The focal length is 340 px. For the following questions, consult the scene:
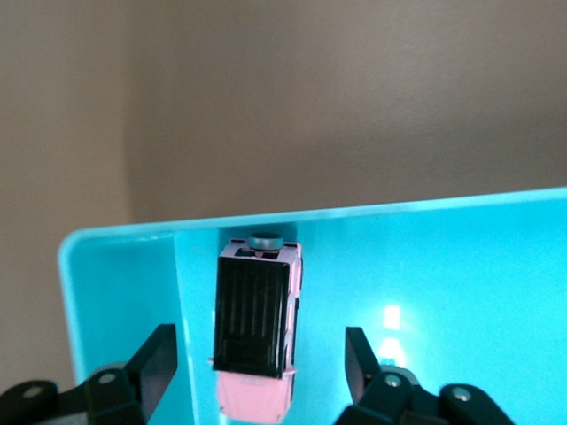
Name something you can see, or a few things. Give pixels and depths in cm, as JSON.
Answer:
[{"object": "pink jeep toy", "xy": [254, 341], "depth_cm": 19.1}]

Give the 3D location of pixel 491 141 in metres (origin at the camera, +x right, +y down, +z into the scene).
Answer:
(0.136, -0.048, 0.224)

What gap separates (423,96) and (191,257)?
7.59 inches

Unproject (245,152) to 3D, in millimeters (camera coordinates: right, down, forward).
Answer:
(-28, -43, 240)

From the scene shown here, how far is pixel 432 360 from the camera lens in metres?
0.23

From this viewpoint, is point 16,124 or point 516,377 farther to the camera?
point 16,124

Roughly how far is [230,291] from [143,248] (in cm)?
5.9

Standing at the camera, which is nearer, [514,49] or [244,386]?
[244,386]

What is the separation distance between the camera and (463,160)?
0.744 feet

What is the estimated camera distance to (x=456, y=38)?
0.728ft

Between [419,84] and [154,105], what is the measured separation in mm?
184

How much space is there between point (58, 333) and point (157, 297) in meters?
0.12

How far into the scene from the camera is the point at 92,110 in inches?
9.79

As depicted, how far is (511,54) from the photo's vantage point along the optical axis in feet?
0.72

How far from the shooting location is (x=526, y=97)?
22.0 centimetres

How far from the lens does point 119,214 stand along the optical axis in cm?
25.2

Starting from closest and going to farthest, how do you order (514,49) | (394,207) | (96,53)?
1. (394,207)
2. (514,49)
3. (96,53)

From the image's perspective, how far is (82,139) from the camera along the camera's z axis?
25.1cm
